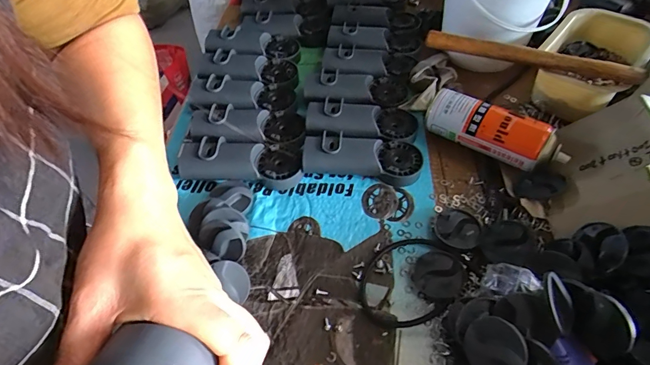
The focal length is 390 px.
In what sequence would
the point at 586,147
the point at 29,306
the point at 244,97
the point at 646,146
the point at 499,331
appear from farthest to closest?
the point at 244,97 > the point at 586,147 > the point at 646,146 > the point at 499,331 > the point at 29,306

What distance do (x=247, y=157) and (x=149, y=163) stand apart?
275mm

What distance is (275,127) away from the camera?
0.583 meters

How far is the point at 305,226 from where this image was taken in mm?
506

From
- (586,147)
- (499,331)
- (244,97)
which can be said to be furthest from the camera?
(244,97)

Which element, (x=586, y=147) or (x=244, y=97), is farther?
(x=244, y=97)

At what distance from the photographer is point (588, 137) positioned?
506 mm

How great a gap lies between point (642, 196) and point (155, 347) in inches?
19.79

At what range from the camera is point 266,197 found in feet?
1.760

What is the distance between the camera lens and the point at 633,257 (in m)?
0.404

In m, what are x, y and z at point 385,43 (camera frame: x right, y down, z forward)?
(0.105, -0.243, 0.690)

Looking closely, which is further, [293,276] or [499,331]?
[293,276]

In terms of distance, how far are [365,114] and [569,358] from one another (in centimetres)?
38.0

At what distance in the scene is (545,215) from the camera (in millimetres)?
487

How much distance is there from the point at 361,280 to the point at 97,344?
30.4 centimetres

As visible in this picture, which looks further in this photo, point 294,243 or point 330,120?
point 330,120

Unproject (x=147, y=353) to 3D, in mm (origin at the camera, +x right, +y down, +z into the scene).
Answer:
(-80, 78, 179)

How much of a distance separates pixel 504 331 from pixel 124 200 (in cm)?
33.2

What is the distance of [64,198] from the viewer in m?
0.229

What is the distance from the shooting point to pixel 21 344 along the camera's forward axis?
0.609 feet

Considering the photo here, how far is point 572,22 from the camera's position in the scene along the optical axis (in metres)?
0.672

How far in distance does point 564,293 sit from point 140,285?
36.0 cm

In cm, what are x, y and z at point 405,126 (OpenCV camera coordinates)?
(11.9, -8.4, 58.4)
